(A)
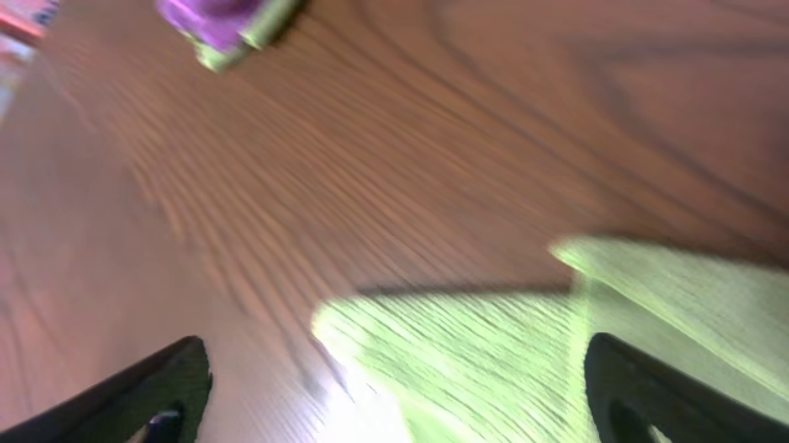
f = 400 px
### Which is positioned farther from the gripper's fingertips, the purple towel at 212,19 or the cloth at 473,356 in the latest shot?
the purple towel

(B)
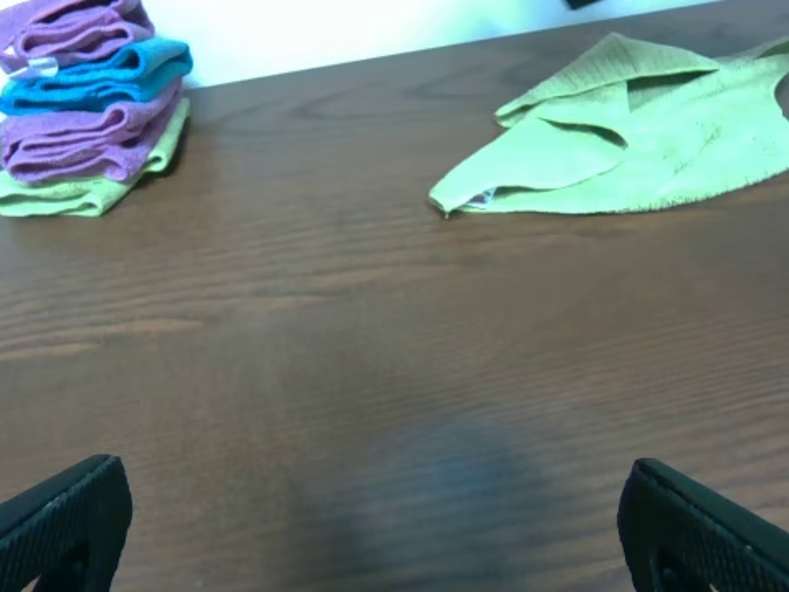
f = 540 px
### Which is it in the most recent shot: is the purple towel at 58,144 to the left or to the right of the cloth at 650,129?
left

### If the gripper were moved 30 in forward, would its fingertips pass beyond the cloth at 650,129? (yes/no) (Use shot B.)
yes

